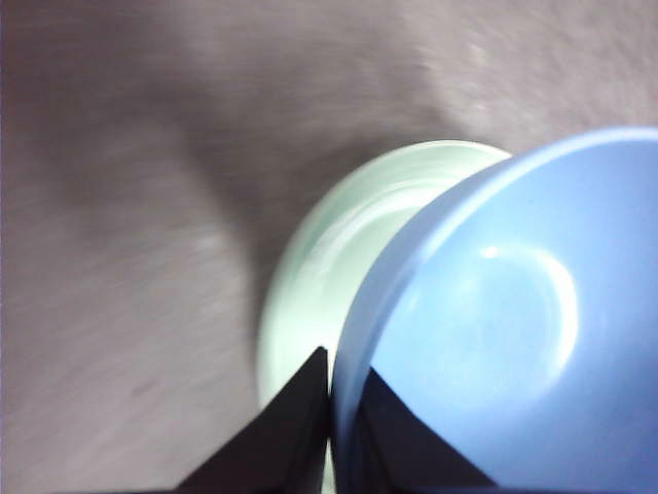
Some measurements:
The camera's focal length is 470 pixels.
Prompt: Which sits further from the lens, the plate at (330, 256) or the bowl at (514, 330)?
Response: The plate

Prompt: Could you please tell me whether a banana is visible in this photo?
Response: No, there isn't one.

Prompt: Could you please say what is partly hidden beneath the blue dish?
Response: A pale green round dish.

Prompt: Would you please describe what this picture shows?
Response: A dark gripper is at the rim of a round blue dish, which overlaps a pale green round dish on a blurry grey-brown surface.

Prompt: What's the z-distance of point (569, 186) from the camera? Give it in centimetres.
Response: Roughly 13.6 cm

